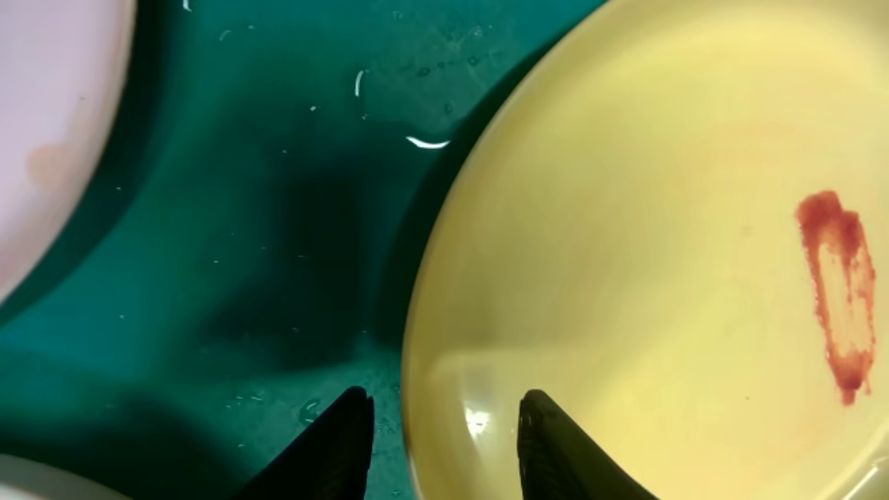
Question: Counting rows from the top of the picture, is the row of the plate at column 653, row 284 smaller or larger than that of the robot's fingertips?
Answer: Smaller.

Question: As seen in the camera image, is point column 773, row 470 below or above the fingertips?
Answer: Below.

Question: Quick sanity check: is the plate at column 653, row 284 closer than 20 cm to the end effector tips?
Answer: Yes.

